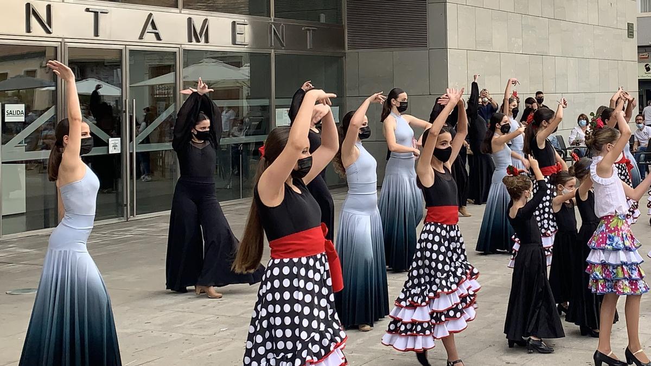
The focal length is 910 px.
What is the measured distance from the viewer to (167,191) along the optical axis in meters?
15.8

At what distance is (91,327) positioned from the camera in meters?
5.77

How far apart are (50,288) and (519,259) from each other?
3.38 m

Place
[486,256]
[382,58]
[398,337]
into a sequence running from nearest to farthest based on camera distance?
[398,337], [486,256], [382,58]

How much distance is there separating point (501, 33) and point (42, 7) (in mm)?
11094

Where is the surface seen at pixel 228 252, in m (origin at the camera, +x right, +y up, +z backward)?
(-0.96, -0.69, -9.02)

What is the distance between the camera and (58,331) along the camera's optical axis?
570cm

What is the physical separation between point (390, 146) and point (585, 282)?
300cm

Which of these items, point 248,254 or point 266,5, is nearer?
point 248,254

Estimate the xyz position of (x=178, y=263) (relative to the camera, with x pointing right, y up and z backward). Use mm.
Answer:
(-1468, -806, -9078)

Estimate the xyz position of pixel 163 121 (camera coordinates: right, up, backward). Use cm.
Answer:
(-275, 105, -1549)

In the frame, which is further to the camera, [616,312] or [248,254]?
[616,312]

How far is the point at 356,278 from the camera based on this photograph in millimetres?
7641

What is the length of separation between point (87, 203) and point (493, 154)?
7.00 meters

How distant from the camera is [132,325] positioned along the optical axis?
25.8 ft

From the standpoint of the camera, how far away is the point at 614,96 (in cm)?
1168

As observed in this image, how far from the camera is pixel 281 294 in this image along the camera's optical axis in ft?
15.1

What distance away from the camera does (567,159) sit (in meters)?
20.7

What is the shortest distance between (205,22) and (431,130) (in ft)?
34.7

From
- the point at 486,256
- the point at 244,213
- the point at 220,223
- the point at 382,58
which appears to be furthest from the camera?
the point at 382,58

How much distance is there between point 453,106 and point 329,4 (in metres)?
13.8

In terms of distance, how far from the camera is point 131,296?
29.9 ft

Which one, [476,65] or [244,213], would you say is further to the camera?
[476,65]
